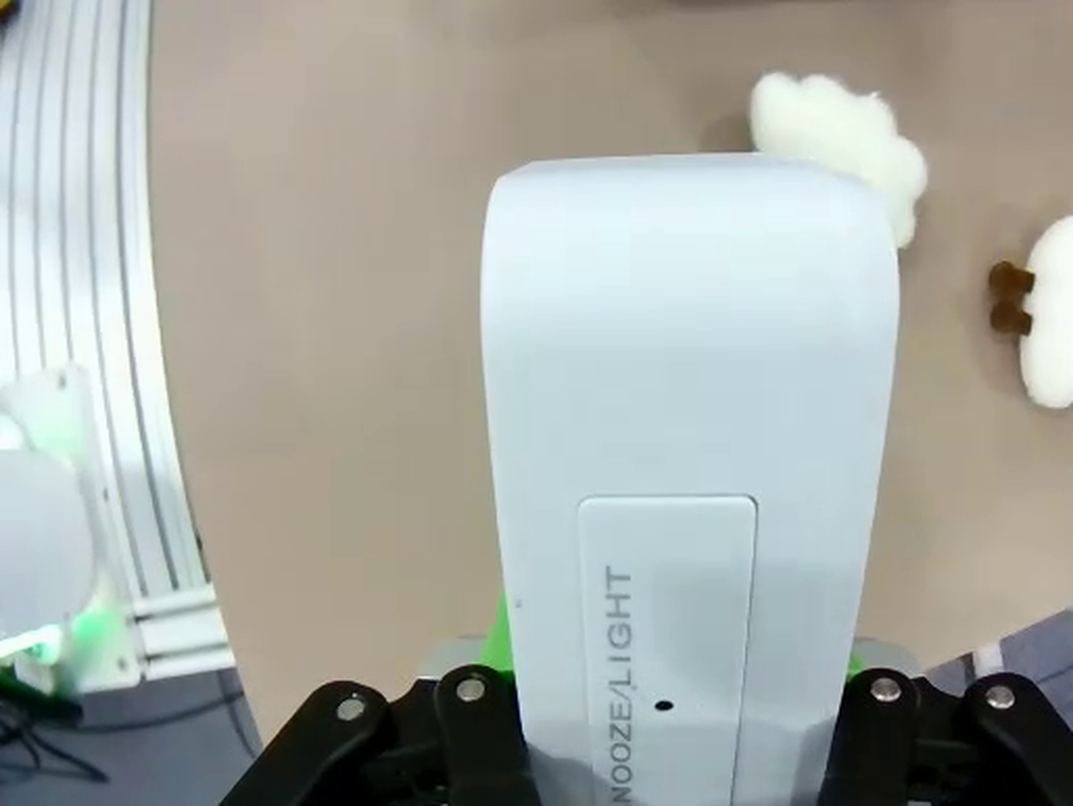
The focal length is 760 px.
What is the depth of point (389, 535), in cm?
34.3
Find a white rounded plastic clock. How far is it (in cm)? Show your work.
Location: (683, 414)
Edges: (497, 517), (875, 505)
Apparent size = sqrt((875 - 497)^2 + (517 - 505)^2) = 378 px
Actual size: about 4.3 cm
Distance from the camera = focal length * actual size / apparent size = 760 * 4.3 / 378 = 8.6 cm
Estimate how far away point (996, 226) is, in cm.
38.2
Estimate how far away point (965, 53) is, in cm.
38.7
